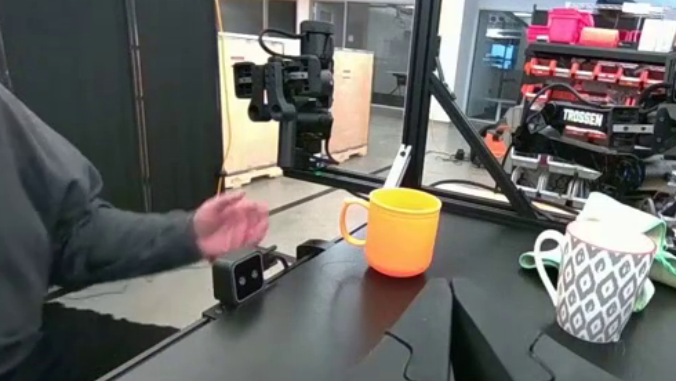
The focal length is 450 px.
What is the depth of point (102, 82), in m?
2.07
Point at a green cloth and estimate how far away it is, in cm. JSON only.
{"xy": [672, 272], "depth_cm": 56.7}
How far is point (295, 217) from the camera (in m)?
3.19
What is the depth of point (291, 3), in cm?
419.4
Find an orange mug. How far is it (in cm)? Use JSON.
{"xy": [393, 260], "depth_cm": 52.4}
